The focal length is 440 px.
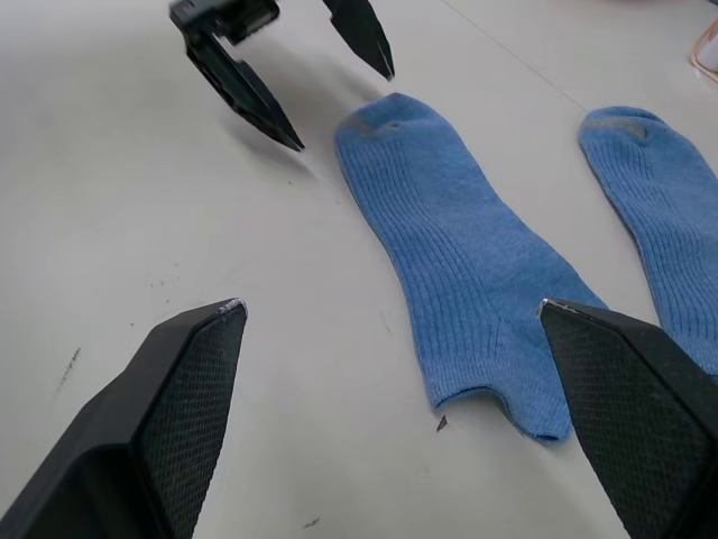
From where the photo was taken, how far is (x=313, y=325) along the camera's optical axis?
0.193 metres

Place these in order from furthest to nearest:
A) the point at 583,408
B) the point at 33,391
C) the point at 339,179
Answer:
the point at 339,179 > the point at 33,391 > the point at 583,408

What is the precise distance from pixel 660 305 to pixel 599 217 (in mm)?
61

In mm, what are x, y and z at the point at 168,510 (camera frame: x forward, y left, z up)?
(62, 27, -35)

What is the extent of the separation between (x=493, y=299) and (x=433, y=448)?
73 mm

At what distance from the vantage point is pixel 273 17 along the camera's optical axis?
9.55 inches

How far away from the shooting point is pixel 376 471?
6.32 inches

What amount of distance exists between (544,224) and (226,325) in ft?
0.667

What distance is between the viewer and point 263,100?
0.224 m

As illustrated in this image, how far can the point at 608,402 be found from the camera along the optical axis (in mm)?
76

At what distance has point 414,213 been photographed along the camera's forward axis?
22.9cm

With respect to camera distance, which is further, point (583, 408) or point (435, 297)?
point (435, 297)

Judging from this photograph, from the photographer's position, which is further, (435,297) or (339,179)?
(339,179)

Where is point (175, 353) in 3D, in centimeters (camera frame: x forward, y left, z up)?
(6.9, 2.9, -1.4)

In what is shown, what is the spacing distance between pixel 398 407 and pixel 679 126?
300 millimetres

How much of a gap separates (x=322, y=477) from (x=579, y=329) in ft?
0.357

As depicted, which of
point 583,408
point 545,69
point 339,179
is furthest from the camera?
point 545,69

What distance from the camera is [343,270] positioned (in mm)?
211

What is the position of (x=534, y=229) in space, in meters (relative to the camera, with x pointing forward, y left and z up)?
(0.238, -0.095, 0.020)

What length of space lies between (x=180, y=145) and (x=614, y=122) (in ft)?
0.895

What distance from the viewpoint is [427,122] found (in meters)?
0.272

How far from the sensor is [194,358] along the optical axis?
72mm

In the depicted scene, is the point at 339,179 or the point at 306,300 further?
the point at 339,179
